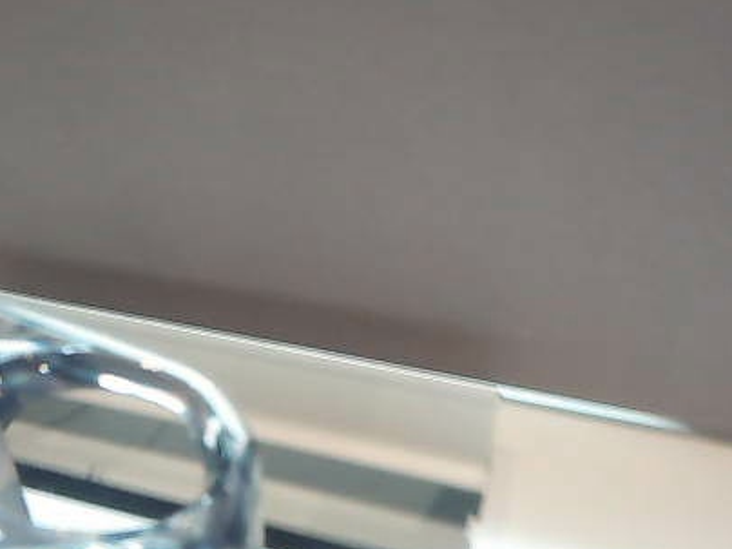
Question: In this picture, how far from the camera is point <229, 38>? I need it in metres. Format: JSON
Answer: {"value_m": 0.377}

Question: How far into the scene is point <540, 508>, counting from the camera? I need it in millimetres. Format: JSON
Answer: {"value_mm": 453}

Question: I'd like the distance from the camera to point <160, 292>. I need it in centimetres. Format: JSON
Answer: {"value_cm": 52.2}

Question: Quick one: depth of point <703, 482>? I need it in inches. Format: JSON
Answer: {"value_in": 18.2}

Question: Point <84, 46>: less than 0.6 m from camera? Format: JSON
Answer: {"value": true}

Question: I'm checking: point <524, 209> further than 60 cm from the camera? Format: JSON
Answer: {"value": false}

